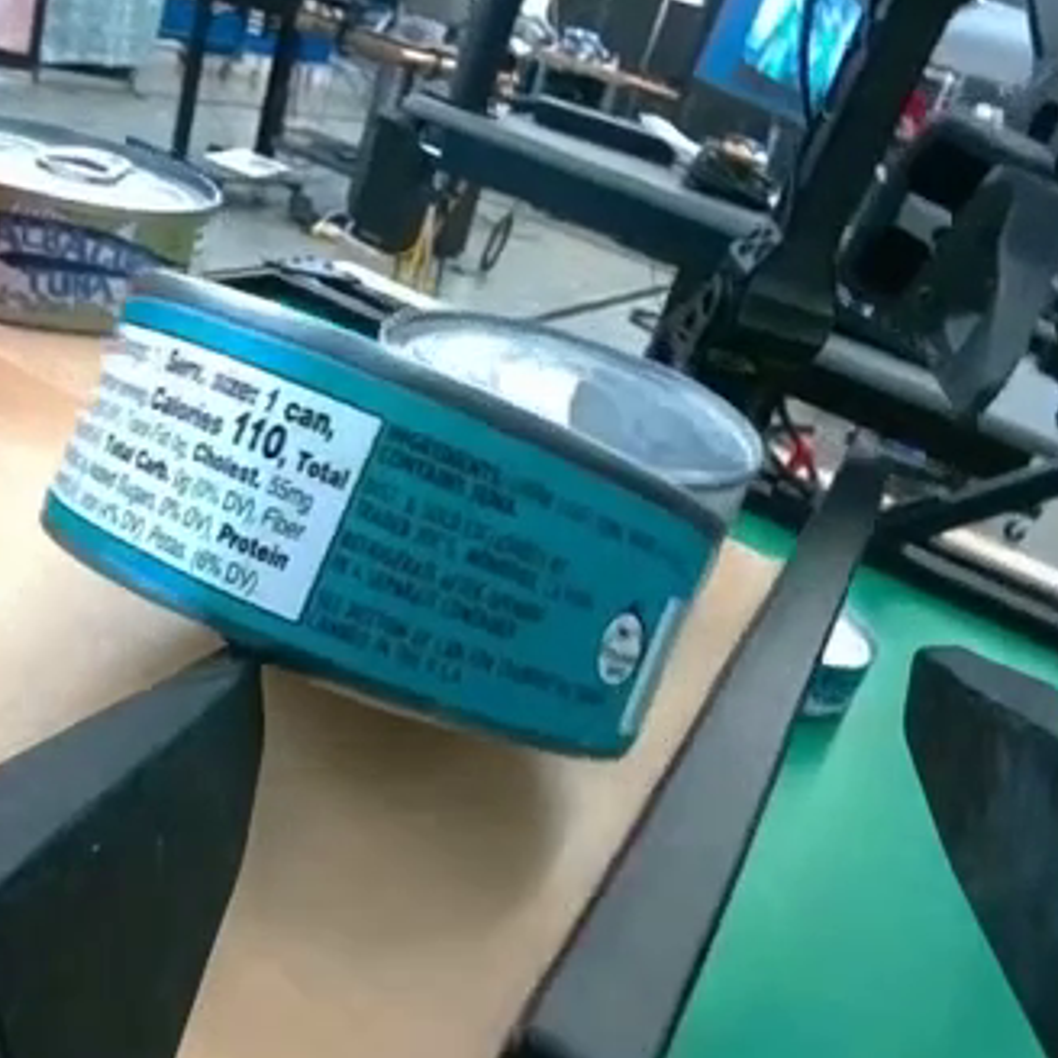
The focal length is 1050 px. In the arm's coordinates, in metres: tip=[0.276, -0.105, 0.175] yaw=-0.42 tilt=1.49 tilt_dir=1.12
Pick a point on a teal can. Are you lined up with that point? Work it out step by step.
Teal can: at (427, 514)
Where the gripper would land, going straight down: (462, 948)
Offset right in the picture ≈ -0.022 m
Offset up in the picture ≈ 0.009 m
Picture right, in the arm's axes = (cos(yaw), sin(yaw)) = (cos(-0.42), sin(-0.42)) = (0.913, -0.408)
Picture up, in the arm's axes = (-sin(yaw), cos(yaw)) = (0.408, 0.913)
Move = offset right × picture right + offset up × picture up = -0.022 × (0.913, -0.408) + 0.009 × (0.408, 0.913) = (-0.016, 0.017) m
Target = tip + move = (0.276, -0.105) + (-0.016, 0.017) = (0.260, -0.088) m
Distance to move = √((-0.016)² + 0.017²) = 0.023 m
Lined up (within 0.02 m)? 0.023 ≥ 0.02, so no
